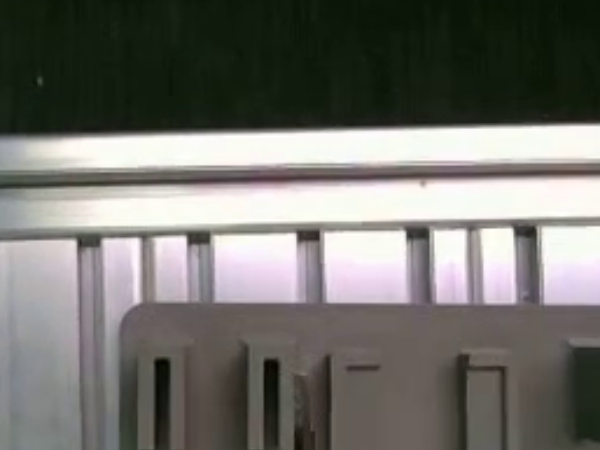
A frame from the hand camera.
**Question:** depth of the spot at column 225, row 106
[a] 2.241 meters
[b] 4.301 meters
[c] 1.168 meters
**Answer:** c

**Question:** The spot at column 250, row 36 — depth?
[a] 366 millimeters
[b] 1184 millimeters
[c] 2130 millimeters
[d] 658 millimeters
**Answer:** b

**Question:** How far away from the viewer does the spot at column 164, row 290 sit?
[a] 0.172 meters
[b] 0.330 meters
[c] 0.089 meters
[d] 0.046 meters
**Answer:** b

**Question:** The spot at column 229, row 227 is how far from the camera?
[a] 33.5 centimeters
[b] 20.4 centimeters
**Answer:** a

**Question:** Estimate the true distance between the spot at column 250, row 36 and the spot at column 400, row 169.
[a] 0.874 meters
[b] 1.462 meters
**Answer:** a

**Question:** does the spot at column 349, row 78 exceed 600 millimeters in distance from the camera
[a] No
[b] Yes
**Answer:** b

